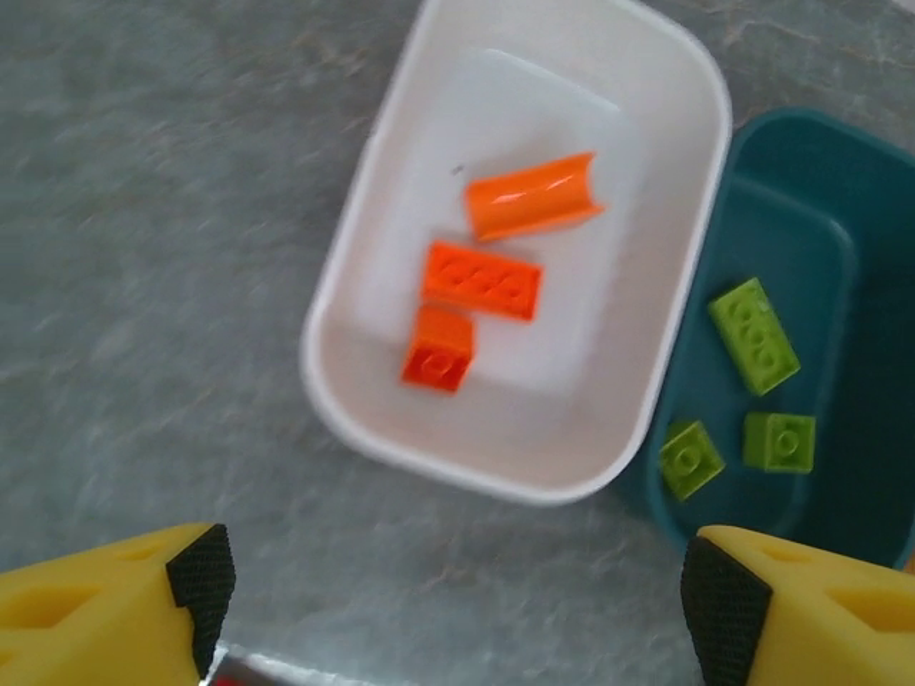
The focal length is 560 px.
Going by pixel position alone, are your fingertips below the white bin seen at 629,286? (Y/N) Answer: Y
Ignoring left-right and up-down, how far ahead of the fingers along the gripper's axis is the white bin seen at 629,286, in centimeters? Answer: 22.2
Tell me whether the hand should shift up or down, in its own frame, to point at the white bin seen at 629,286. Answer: down
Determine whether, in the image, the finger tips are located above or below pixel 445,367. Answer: below
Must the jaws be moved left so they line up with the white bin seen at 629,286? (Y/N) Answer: N
